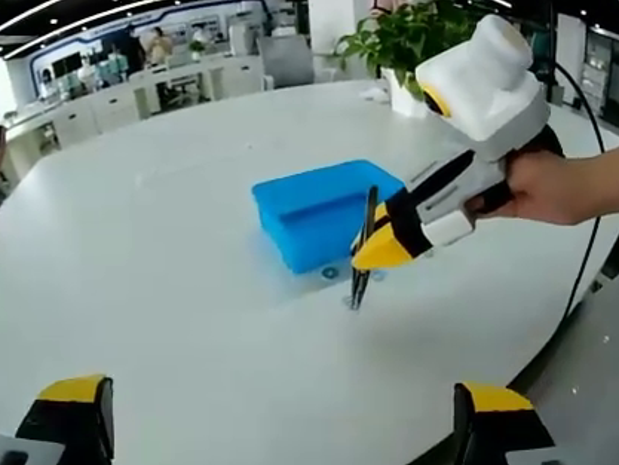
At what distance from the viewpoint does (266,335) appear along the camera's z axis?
0.27 m

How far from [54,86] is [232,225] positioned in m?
5.36

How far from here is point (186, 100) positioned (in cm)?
419.3

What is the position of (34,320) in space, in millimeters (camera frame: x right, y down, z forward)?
(-338, 112, 267)

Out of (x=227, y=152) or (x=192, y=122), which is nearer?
(x=227, y=152)

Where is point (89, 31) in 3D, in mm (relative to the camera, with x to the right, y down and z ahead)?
(-3705, -3485, 3573)

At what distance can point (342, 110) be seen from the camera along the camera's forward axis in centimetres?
82.1

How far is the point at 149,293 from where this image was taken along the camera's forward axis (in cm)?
31.2

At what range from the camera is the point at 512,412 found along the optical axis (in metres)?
0.07

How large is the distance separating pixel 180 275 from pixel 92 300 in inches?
4.61

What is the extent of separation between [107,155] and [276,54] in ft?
6.66

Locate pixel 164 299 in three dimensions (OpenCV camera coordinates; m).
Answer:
(-0.155, 0.073, 0.306)

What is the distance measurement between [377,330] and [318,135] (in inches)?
19.53

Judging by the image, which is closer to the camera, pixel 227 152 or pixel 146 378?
pixel 146 378

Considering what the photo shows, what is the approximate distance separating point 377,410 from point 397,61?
29.05 inches

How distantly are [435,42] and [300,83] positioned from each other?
2.04 meters

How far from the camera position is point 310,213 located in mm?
415

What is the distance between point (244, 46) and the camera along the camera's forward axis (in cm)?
275.3

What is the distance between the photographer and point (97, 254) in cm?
36.8

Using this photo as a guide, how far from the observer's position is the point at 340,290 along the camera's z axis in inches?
12.25

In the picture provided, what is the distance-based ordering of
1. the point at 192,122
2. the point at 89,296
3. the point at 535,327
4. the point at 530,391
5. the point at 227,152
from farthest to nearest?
the point at 192,122
the point at 227,152
the point at 89,296
the point at 535,327
the point at 530,391

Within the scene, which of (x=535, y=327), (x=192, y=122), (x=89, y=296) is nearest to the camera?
(x=535, y=327)
